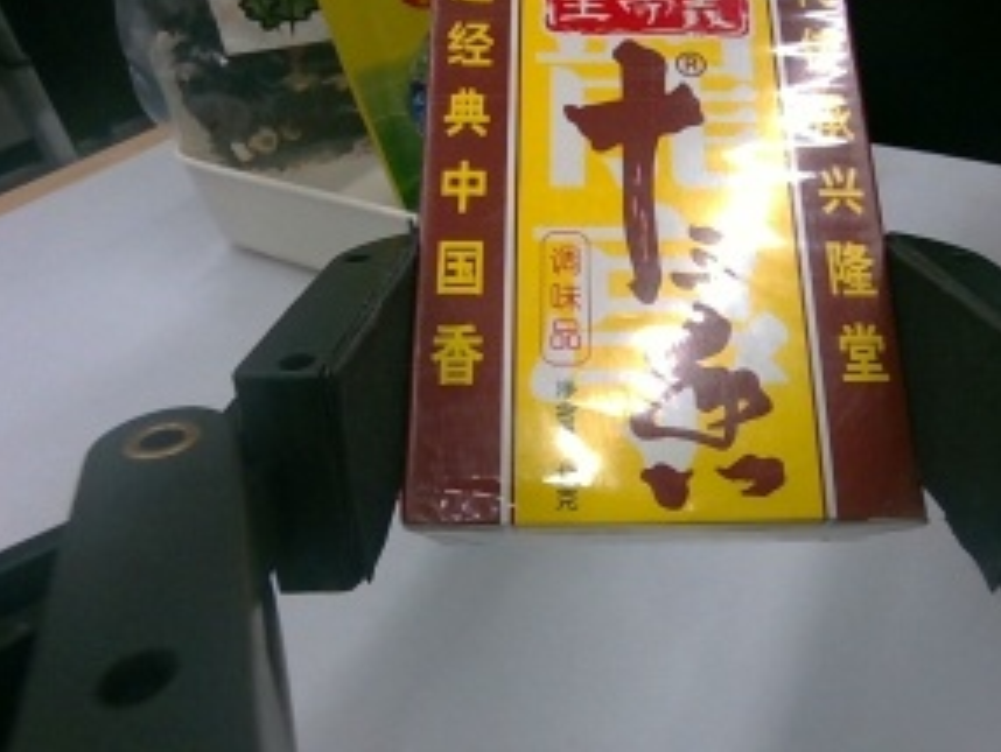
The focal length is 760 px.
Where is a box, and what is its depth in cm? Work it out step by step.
Position in the image: (656, 365)
Edge pixels: (421, 223), (880, 223)
Size in the image = 880 - 421 = 459 px
Real size ≈ 5.3 cm
Depth = focal length · real size / size in the image = 760 · 5.3 / 459 = 8.8 cm
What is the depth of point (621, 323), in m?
0.083
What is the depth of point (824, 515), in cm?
7.8
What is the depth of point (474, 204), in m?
0.087
